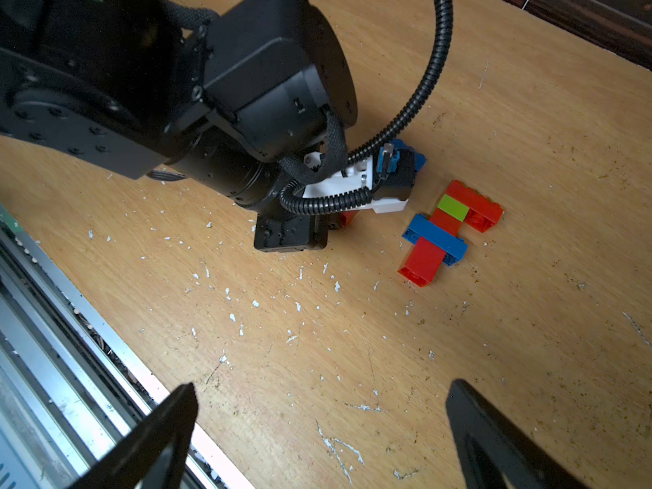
Based on this wrist cam shot, is the lime green brick at pixel (451,206) left of where the TCP is now?
[1] No
[2] Yes
-> 1
How far should I advance the hand so its fingertips are level with the lime green brick at pixel (451,206)?
[1] 0.232 m
[2] 0.492 m
[3] 0.109 m
[4] 1.042 m
-> 1
